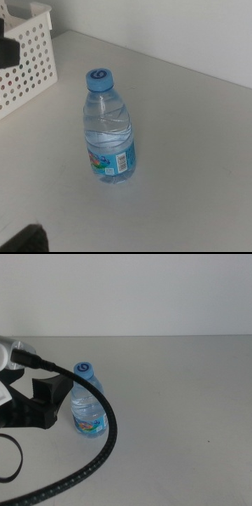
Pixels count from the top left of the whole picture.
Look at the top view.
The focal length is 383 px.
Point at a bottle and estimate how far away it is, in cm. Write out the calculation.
Pixel: (109, 131)
Opposite edges: (84, 127), (131, 123)
Size in the image = sqrt((131 - 84)**2 + (127 - 123)**2) = 47 px
True size ~ 6.1 cm
Depth = focal length * true size / size in the image = 383 * 6.1 / 47 = 49.7 cm
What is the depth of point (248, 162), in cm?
55.7
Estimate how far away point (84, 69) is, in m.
0.803
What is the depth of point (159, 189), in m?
0.528
